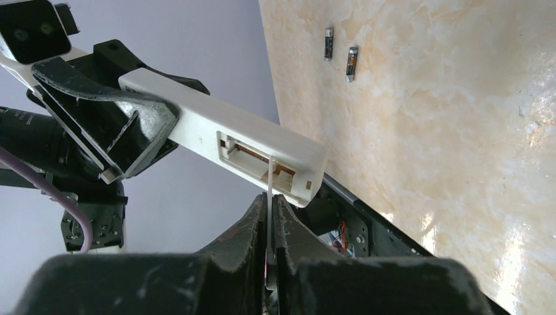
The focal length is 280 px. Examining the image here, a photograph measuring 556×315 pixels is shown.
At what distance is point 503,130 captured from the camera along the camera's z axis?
0.204 meters

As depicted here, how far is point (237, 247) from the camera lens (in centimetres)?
8.0

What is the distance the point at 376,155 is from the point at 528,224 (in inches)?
6.81

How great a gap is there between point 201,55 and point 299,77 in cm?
25.4

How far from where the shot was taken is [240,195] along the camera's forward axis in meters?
0.787

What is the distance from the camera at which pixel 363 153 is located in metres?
0.390

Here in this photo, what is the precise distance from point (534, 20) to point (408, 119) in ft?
0.427

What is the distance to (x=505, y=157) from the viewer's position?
209 millimetres

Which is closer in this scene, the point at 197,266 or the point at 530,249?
the point at 197,266

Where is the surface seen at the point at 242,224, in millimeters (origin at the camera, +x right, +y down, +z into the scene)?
(-13, 23, 100)

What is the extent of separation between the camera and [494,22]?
19.0cm

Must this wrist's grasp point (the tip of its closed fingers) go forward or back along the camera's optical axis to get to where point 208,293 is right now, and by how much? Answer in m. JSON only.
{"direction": "back", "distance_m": 0.115}

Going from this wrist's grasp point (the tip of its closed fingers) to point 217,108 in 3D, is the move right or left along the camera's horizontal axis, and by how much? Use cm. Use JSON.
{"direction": "left", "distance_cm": 3.1}

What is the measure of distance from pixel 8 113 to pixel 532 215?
43.7 cm

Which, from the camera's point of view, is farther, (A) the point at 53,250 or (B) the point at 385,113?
(A) the point at 53,250

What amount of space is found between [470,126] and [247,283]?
0.247 meters

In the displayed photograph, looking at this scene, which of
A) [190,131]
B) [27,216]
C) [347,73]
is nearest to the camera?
[190,131]

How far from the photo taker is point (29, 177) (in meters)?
0.249

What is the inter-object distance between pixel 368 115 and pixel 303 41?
18.7cm

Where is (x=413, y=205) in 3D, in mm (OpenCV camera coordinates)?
(155, 53, 323)

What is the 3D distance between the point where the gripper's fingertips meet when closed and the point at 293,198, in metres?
0.014

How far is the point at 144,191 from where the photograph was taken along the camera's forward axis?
68.8cm

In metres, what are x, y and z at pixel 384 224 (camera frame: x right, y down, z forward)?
(0.147, 0.089, 0.391)

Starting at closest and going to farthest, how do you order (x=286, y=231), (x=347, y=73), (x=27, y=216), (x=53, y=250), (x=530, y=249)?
(x=286, y=231)
(x=530, y=249)
(x=347, y=73)
(x=27, y=216)
(x=53, y=250)

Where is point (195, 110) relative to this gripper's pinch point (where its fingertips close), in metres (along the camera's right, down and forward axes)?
(-0.044, -0.049, 0.015)

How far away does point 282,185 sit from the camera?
0.158 metres

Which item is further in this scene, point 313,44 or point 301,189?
point 313,44
